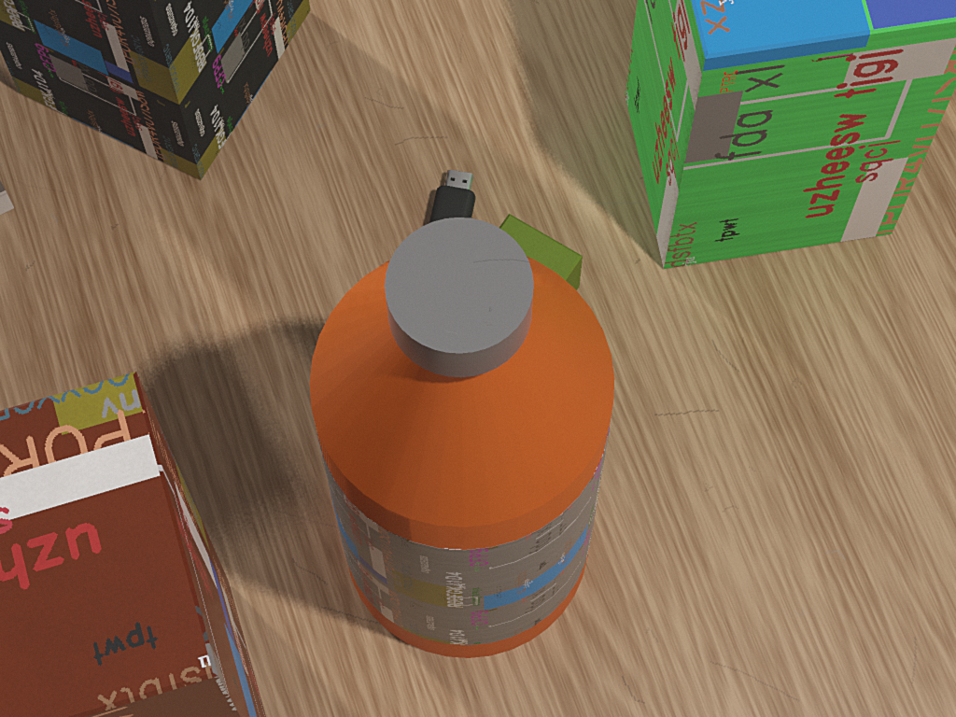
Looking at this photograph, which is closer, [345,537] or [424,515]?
[424,515]

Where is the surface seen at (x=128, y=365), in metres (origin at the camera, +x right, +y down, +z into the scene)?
(-0.102, 0.002, 0.584)

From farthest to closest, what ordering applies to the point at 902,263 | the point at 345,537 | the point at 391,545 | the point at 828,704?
the point at 902,263 → the point at 828,704 → the point at 345,537 → the point at 391,545

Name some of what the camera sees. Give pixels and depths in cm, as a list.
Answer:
- bottle (463,438): 42.3 cm

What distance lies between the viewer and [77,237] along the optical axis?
1.967 feet

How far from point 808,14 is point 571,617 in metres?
0.179

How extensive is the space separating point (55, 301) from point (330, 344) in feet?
0.565

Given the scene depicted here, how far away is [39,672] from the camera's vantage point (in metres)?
0.386

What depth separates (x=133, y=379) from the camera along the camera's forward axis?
0.409 meters

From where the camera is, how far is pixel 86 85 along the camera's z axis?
0.584 m

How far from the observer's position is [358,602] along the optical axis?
557mm

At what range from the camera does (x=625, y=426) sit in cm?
57.6

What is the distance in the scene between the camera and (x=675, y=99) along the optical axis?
53.0 centimetres

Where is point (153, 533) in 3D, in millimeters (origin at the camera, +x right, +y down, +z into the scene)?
(-65, 35, 397)

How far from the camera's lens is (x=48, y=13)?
0.552 m

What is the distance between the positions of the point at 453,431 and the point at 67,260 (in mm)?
215

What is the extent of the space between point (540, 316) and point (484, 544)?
0.191 feet

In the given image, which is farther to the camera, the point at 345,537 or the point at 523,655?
the point at 523,655
